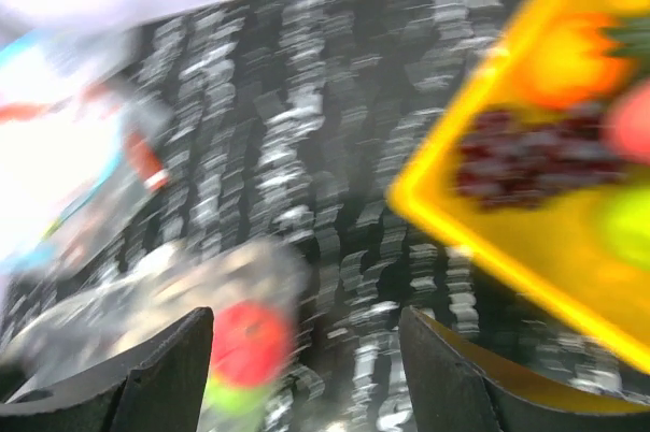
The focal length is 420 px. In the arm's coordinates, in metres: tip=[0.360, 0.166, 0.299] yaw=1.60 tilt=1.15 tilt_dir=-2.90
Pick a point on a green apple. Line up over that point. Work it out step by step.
Green apple: at (624, 220)
Where the gripper would land: (436, 344)
Offset right in the image ≈ 0.155 m
Offset up in the image ≈ 0.088 m
Image right, in the arm's axes = (cos(yaw), sin(yaw)) = (cos(1.60), sin(1.60)) = (-0.029, 1.000)
Image up, in the arm's axes = (-sin(yaw), cos(yaw)) = (-1.000, -0.029)
Move = offset right × image right + offset up × image up = 0.155 × (-0.029, 1.000) + 0.088 × (-1.000, -0.029) = (-0.092, 0.152) m
New position = tip + move = (0.360, 0.166) + (-0.092, 0.152) = (0.268, 0.318) m
Length of the move = √((-0.092)² + 0.152²) = 0.178 m
Lined up to begin with (within 0.02 m)? 0.178 ≥ 0.02, so no
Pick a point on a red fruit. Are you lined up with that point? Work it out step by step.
Red fruit: at (252, 339)
Where the gripper would land: (436, 344)
Offset right in the image ≈ -0.143 m
Offset up in the image ≈ 0.005 m
Image right, in the arm's axes = (cos(yaw), sin(yaw)) = (cos(1.60), sin(1.60)) = (-0.029, 1.000)
Image up, in the arm's axes = (-sin(yaw), cos(yaw)) = (-1.000, -0.029)
Move = offset right × image right + offset up × image up = -0.143 × (-0.029, 1.000) + 0.005 × (-1.000, -0.029) = (-0.001, -0.143) m
New position = tip + move = (0.360, 0.166) + (-0.001, -0.143) = (0.359, 0.023) m
Length of the move = √((-0.001)² + (-0.143)²) = 0.143 m
Lined up (within 0.02 m)? 0.143 ≥ 0.02, so no
